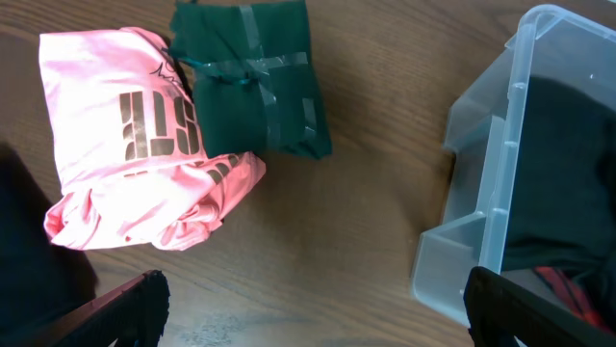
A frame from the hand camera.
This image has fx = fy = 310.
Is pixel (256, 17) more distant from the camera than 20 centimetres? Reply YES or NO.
YES.
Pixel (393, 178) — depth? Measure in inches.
Approximately 13.5 inches.
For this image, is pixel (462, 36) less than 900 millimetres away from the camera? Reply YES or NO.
YES.
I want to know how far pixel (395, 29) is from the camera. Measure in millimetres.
Approximately 392 millimetres.
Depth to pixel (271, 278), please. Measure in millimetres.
Approximately 299 millimetres.
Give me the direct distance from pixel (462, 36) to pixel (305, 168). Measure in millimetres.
Approximately 279 millimetres.
